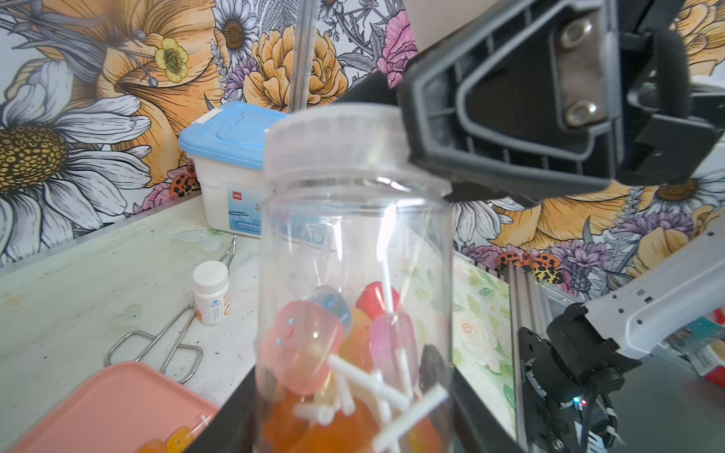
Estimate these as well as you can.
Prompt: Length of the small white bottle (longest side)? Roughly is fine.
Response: approximately 89 mm

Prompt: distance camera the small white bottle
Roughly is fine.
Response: approximately 336 mm

